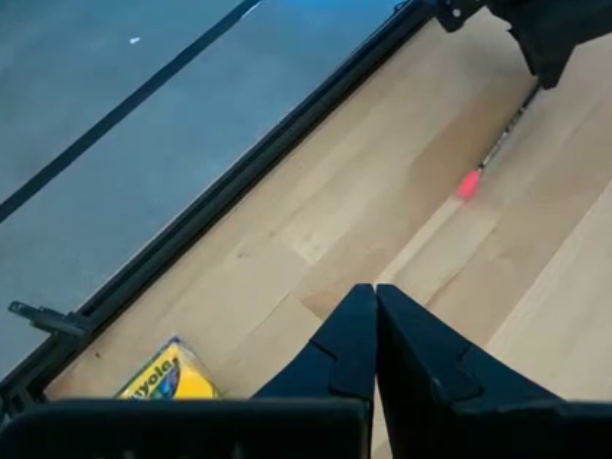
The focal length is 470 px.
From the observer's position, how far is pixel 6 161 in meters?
1.717

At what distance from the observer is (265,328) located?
1.231ft

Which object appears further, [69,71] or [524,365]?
[69,71]

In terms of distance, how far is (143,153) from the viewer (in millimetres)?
1609

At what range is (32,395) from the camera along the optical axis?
37.0cm

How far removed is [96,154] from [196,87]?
1.379ft

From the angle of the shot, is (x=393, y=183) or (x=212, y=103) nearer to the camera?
(x=393, y=183)

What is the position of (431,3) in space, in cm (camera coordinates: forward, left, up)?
(36.7, -9.9, 17.9)

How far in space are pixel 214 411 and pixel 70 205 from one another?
1.693 metres

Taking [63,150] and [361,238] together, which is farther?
[63,150]

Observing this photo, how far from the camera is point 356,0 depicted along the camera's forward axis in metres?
1.829

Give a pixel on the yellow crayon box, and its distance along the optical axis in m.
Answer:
(170, 375), 0.340 m

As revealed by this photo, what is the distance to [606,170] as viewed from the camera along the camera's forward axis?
378 millimetres

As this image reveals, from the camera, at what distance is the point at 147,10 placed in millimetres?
2025

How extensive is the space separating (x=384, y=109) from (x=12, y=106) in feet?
6.198

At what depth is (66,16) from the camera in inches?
82.76

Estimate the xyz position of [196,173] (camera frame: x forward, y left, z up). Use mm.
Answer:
(1521, 345, 178)

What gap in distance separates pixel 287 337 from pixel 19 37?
2302mm
